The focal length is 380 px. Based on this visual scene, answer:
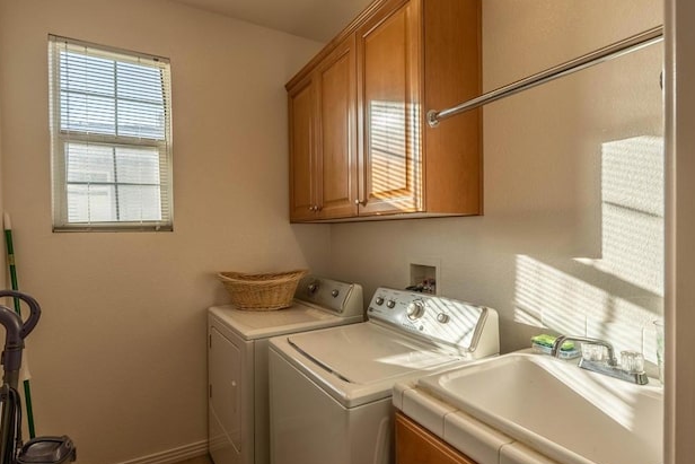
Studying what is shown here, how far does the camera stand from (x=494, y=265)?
1550mm

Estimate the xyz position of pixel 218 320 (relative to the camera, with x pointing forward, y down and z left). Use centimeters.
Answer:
(206, 47, 69)

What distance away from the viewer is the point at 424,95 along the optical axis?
141 cm

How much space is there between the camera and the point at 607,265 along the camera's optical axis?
3.88 feet

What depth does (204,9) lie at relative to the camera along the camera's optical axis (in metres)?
2.27

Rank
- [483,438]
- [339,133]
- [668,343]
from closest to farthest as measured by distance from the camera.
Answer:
[668,343]
[483,438]
[339,133]

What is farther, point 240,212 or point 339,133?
point 240,212

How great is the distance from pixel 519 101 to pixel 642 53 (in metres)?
0.40

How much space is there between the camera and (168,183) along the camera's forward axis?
7.24 feet

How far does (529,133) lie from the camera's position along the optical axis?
141cm

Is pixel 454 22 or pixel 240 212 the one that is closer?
pixel 454 22

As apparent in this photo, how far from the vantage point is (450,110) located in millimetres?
1310

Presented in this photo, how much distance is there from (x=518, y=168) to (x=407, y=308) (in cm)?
72

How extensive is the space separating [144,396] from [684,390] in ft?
8.00

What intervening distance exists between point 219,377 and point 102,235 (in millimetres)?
979

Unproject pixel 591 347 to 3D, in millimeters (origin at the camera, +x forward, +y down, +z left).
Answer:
(1148, 347, -736)

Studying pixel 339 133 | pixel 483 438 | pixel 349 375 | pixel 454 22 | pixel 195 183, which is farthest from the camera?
pixel 195 183

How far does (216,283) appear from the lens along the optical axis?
233 centimetres

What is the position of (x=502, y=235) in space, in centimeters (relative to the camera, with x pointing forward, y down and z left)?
(151, 1, -61)

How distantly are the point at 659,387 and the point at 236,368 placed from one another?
1.56 meters

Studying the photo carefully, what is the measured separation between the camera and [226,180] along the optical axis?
235cm

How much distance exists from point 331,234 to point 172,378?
1327mm
